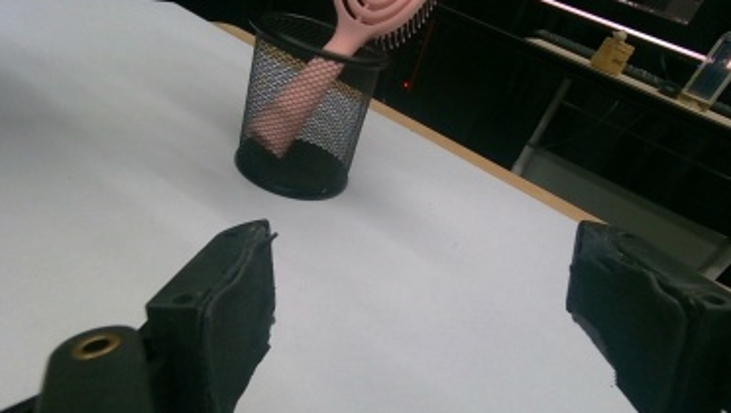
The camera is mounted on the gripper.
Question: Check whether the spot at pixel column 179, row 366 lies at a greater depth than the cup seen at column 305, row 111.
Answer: nope

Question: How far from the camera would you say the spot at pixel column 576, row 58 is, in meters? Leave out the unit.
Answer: 1.267

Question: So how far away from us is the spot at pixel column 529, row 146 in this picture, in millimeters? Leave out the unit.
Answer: 1640

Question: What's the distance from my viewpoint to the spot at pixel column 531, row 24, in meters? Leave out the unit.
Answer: 1.483

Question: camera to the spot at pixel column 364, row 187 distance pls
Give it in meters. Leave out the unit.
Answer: 0.337

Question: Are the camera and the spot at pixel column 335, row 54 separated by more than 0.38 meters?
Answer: nope

